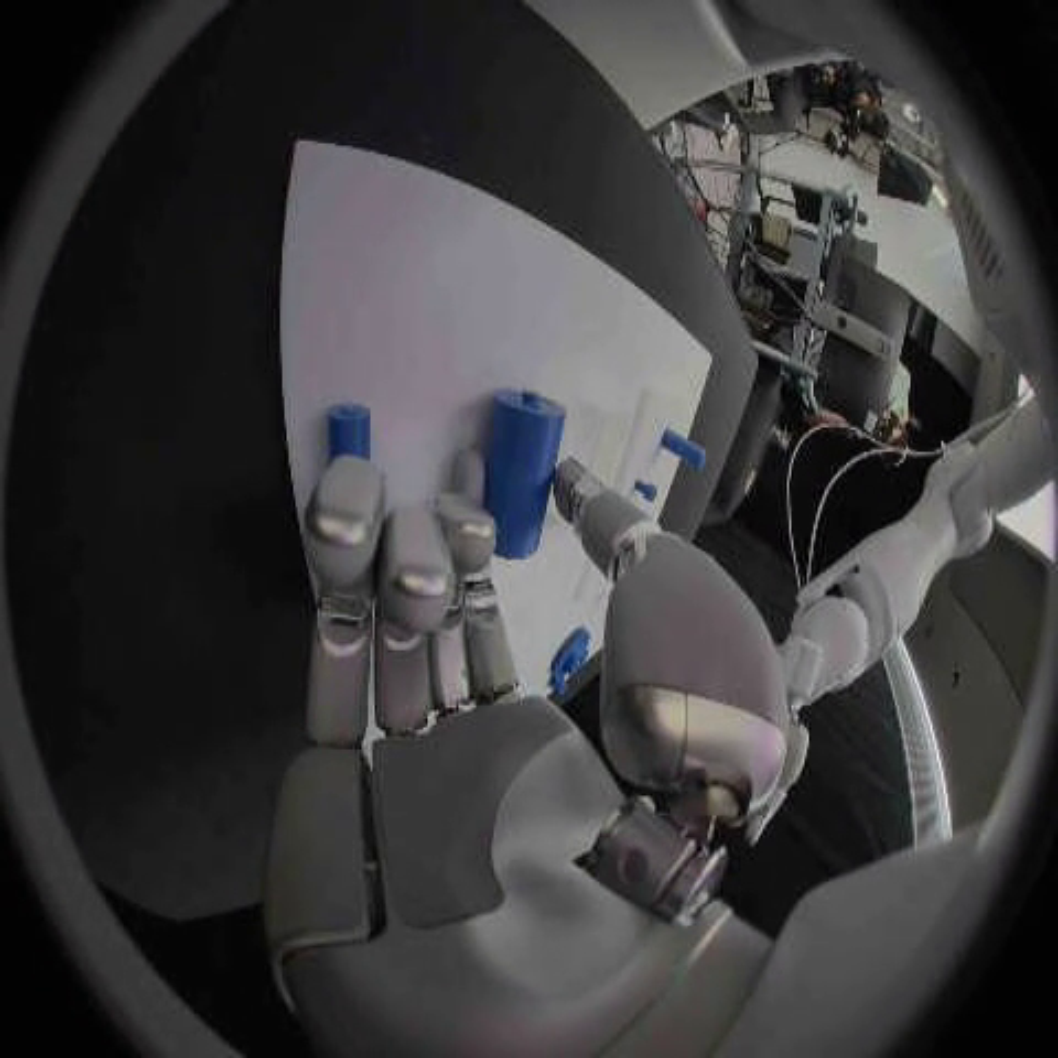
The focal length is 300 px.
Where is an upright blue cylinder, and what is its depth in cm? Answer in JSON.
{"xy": [523, 468], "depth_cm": 12.2}
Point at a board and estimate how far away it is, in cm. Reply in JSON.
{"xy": [422, 289], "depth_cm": 8.7}
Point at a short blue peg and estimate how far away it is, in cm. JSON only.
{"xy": [351, 430], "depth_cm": 8.1}
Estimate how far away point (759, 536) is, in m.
2.460
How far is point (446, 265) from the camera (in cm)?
8.7
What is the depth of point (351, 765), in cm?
6.1
